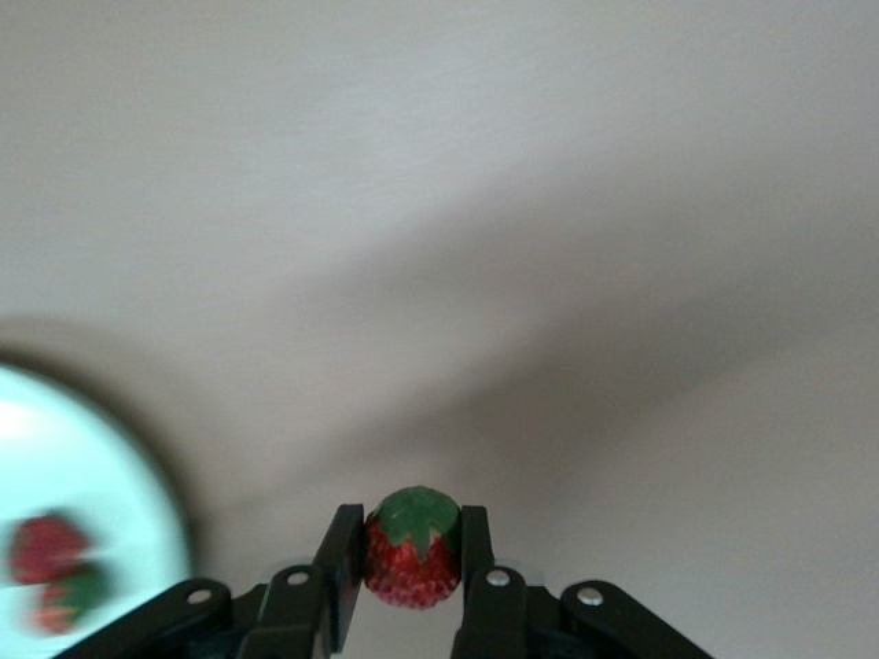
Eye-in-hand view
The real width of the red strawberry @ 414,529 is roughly 25 mm.
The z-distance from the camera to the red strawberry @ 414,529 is 137 mm.
